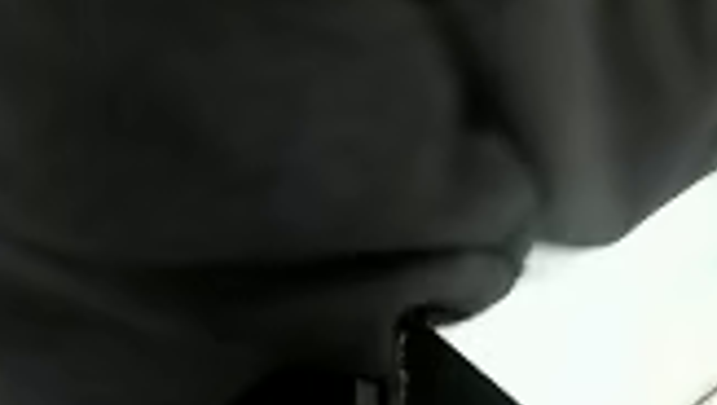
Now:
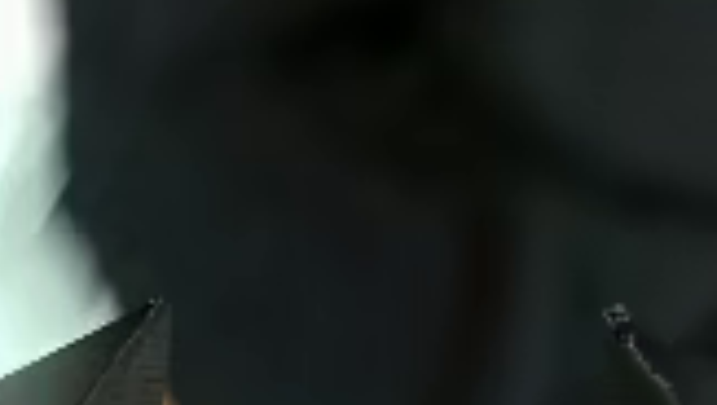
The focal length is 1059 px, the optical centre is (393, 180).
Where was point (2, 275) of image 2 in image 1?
out of view
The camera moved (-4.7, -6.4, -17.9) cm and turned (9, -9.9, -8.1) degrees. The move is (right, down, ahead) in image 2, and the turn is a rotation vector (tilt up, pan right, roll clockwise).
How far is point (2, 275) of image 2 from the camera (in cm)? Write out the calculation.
Same point in image 1: out of view, so can't triangulate
Depth by eye ≈ 28.0 cm
